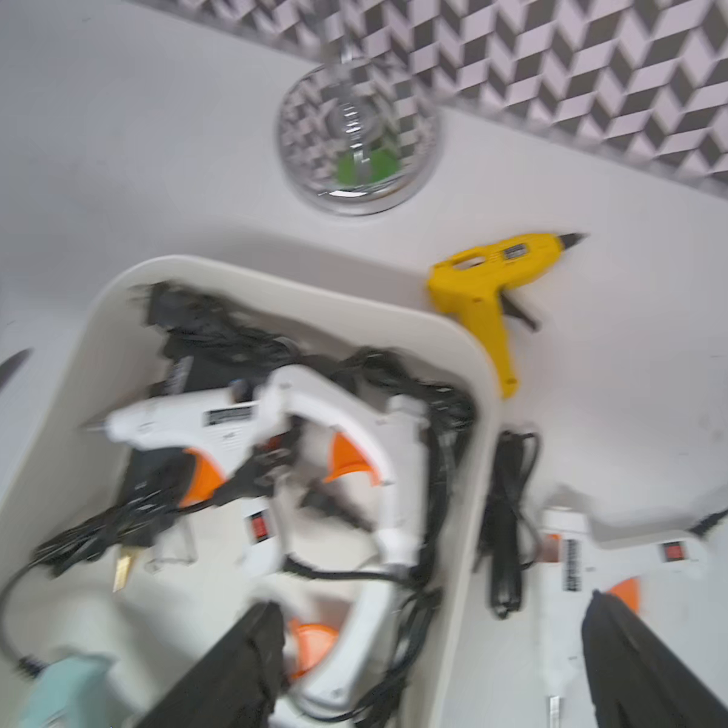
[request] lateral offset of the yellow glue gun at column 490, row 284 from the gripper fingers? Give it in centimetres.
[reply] Right: 7.0 centimetres
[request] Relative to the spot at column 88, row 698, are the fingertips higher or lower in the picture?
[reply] Higher
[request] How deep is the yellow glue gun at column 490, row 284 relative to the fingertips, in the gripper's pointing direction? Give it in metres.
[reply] Approximately 0.256 metres
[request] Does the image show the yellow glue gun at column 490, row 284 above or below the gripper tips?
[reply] Above
